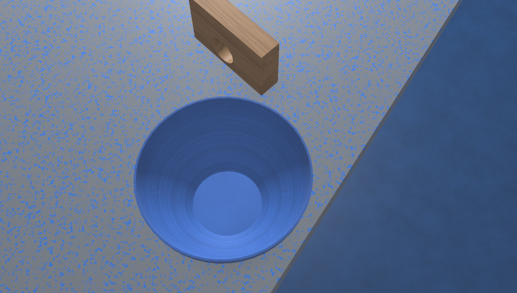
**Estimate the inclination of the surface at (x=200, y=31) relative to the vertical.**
~0 deg

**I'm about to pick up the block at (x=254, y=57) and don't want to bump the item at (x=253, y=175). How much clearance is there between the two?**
~6.5 centimetres

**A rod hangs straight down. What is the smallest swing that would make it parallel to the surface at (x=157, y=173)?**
~31 deg

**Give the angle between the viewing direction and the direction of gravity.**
~26 deg

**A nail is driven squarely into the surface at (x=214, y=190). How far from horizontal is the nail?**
~90 deg

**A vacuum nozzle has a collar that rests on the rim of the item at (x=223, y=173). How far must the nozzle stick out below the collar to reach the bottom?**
~9.4 centimetres

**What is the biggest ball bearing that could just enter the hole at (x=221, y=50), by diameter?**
~4.5 centimetres

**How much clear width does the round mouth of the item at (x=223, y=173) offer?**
~20.3 centimetres

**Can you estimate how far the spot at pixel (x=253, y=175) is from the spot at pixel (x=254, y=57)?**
~15.4 centimetres

